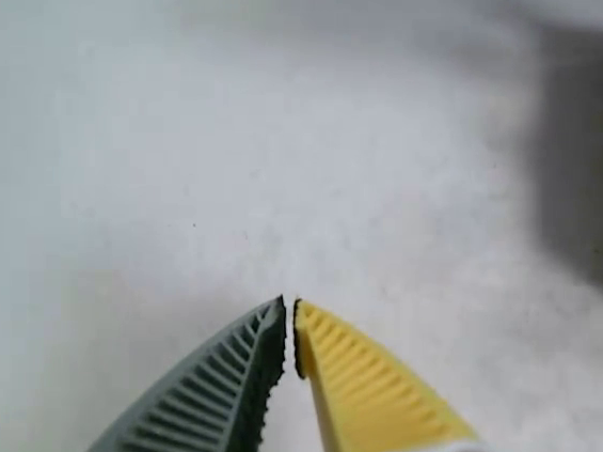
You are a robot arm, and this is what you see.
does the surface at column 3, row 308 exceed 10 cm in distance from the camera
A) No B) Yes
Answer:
B
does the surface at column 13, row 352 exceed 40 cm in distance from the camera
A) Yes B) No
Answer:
B
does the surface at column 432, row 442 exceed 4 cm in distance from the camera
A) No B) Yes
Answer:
B
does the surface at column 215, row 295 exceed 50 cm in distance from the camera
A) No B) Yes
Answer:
A
